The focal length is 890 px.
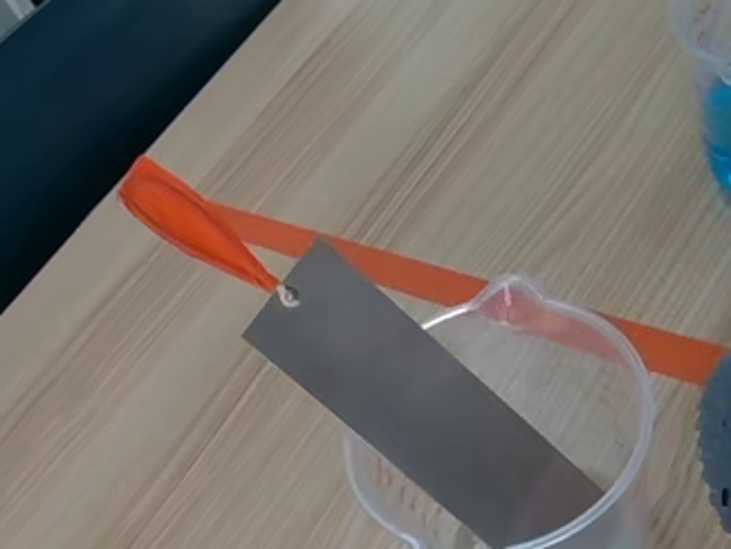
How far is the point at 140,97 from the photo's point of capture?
2.249ft

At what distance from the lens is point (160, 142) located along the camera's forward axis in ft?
2.070

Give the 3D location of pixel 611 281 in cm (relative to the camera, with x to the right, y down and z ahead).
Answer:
(10.6, 0.4, 40.1)

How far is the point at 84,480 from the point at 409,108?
0.285 m

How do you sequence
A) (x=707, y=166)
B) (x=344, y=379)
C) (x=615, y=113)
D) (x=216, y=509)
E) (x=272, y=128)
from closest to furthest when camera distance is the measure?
(x=344, y=379) → (x=216, y=509) → (x=707, y=166) → (x=615, y=113) → (x=272, y=128)

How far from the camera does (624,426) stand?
0.350 meters

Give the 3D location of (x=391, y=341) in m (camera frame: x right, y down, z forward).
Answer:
(0.008, 0.022, 0.291)

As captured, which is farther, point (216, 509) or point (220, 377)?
point (220, 377)

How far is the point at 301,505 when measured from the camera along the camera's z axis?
38.0cm

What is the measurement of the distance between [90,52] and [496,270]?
40.5cm

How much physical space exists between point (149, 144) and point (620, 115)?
36.6cm

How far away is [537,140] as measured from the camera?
18.95 inches

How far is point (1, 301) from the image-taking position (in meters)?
0.619

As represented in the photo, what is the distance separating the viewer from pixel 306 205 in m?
0.517

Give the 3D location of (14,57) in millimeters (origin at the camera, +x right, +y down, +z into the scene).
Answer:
(-264, -164, 662)

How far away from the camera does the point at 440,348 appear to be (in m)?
0.297

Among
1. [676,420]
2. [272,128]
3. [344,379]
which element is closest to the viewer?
[344,379]

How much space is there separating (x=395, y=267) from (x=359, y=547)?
15.3 cm

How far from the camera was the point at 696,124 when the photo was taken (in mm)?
446

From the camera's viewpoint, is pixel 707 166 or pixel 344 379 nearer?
pixel 344 379

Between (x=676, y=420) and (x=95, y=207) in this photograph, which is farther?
(x=95, y=207)

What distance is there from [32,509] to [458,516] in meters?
0.264

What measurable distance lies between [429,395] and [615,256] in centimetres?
15.5
